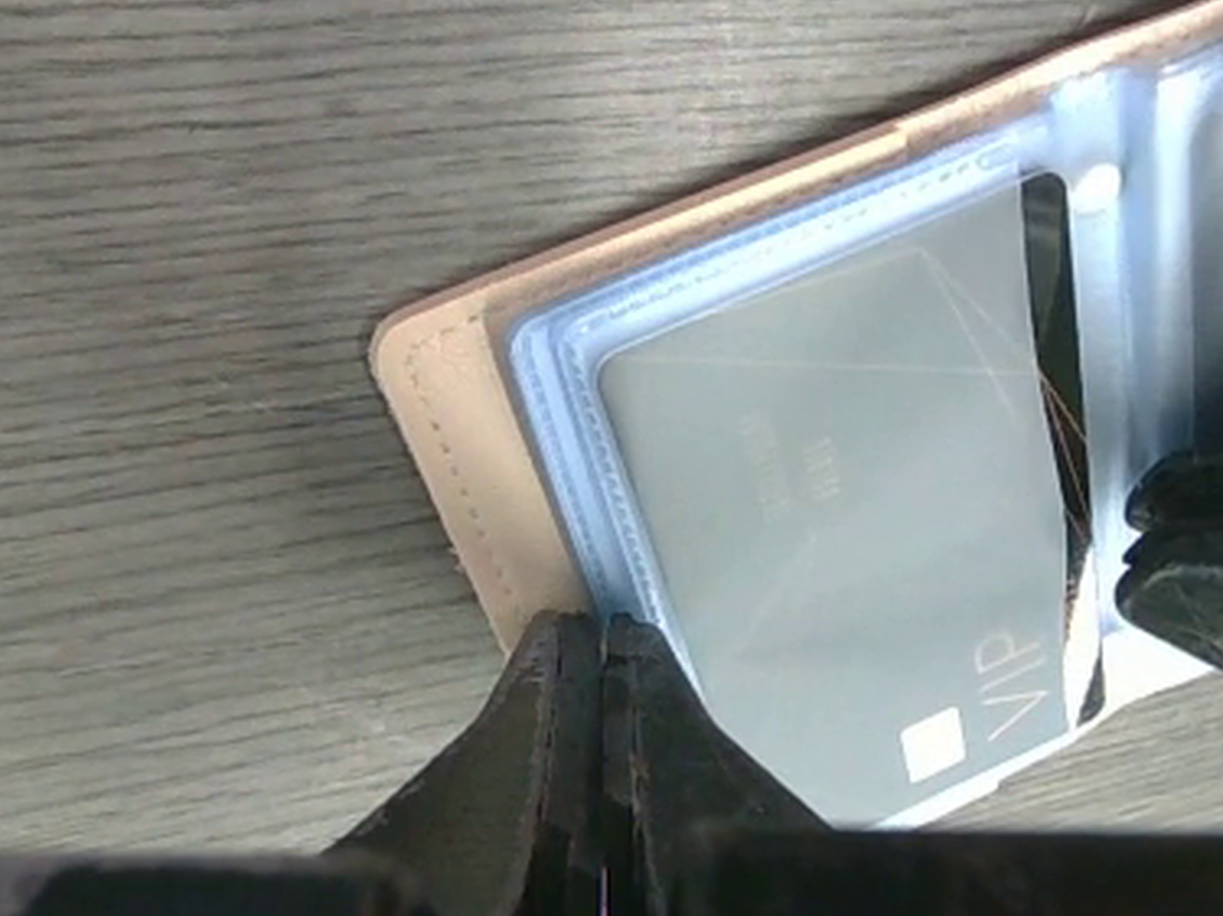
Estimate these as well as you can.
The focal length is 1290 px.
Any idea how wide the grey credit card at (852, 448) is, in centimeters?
Around 5 centimeters across.
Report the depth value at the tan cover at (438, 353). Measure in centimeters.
The tan cover at (438, 353) sits about 13 centimeters away.
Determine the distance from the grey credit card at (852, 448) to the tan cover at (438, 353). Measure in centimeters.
I'd say 5 centimeters.
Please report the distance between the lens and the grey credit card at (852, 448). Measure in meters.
0.15 meters or so.
